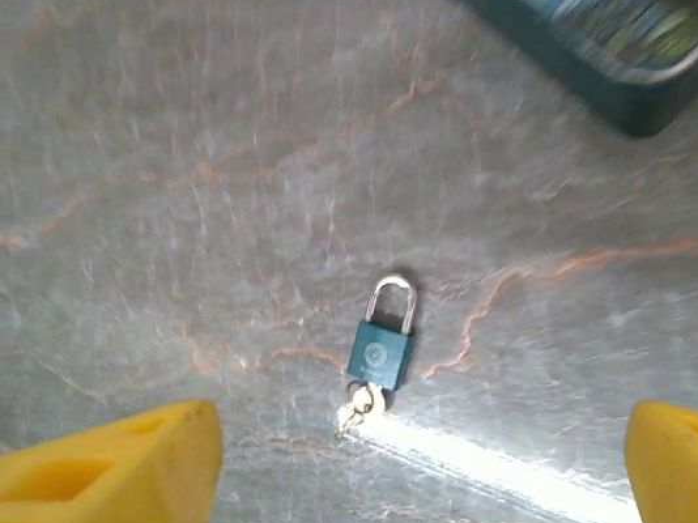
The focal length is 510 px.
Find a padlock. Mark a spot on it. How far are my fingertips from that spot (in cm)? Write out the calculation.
Where the fingertips would meet: at (425, 426), depth: about 9.3 cm
Padlock: at (379, 361), depth: about 21.8 cm
Ahead = object depth - fingertip depth = 21.8 - 9.3 = 12.5 cm
Right of the fingertips: about -1.9 cm
Down from the fingertips: about 1.9 cm
Total distance = sqrt(ahead^2 + right^2 + down^2) = sqrt(12.5^2 + (-1.9)^2 + 1.9^2) = 12.8 cm
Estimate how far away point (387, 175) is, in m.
0.233
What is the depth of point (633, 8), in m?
0.129
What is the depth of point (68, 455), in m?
0.072
